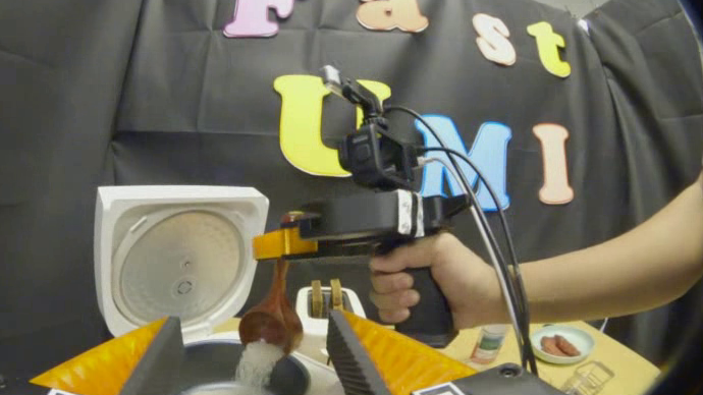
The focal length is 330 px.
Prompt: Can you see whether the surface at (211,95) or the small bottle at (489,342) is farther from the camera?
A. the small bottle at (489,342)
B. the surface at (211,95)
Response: B

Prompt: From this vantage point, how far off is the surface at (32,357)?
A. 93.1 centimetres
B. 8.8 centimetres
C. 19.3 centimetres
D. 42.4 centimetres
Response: D

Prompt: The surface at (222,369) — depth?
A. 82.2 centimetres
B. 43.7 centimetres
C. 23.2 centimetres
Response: B

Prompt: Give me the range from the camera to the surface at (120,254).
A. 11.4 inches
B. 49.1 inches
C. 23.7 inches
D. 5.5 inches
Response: A

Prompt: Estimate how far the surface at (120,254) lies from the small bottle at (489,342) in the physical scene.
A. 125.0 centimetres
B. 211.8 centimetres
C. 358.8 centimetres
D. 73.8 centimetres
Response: D

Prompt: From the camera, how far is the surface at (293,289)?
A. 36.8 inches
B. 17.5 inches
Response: A

